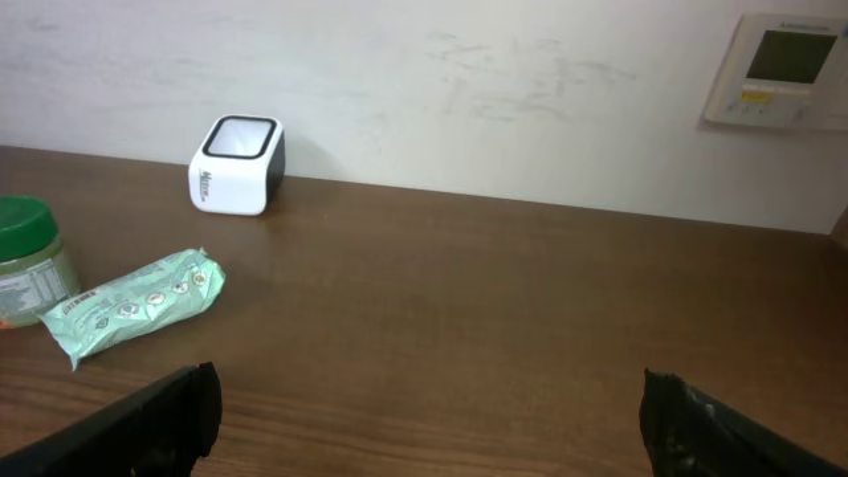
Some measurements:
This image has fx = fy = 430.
Would nudging the green packet seen at x=168, y=290 a little to the left in the camera's view make the gap between the green packet seen at x=168, y=290 and the gripper larger or smaller?
Answer:
larger
Shifting the gripper to the camera's right: is that moving closer to the green-lidded jar seen at x=40, y=282?
Answer:
no
Would shifting the green-lidded jar seen at x=40, y=282 to the left, in the camera's view, reduce its clearance from the green packet seen at x=168, y=290?
Answer:
no
